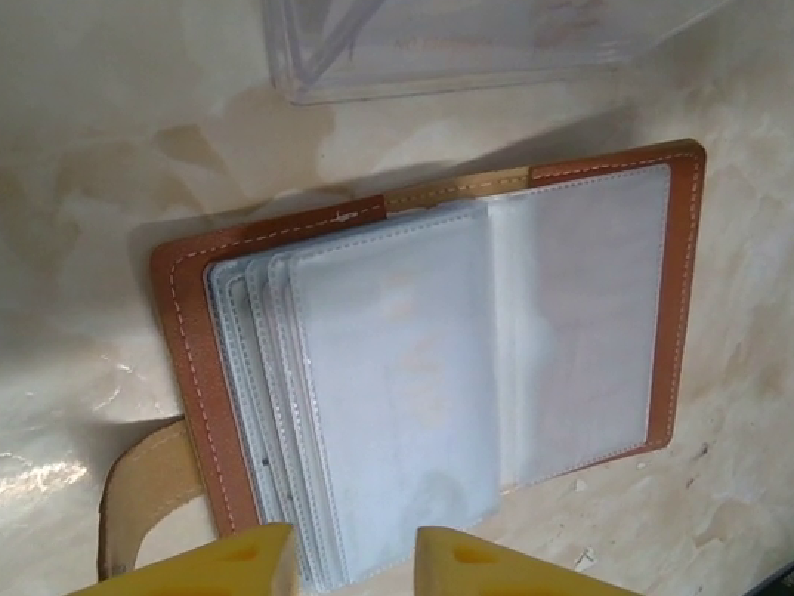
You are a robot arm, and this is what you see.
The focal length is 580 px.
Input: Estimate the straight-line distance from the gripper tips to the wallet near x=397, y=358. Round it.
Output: Approximately 6 centimeters.
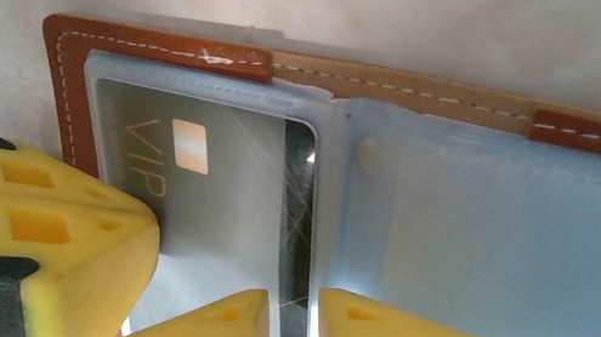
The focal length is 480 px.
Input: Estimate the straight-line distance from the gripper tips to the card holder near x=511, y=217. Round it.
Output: Approximately 4 centimeters.
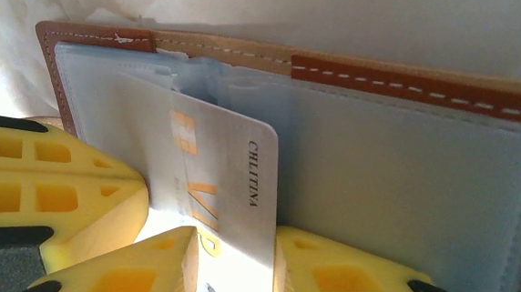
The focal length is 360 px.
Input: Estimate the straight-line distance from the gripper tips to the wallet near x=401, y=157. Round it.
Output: Approximately 5 centimeters.
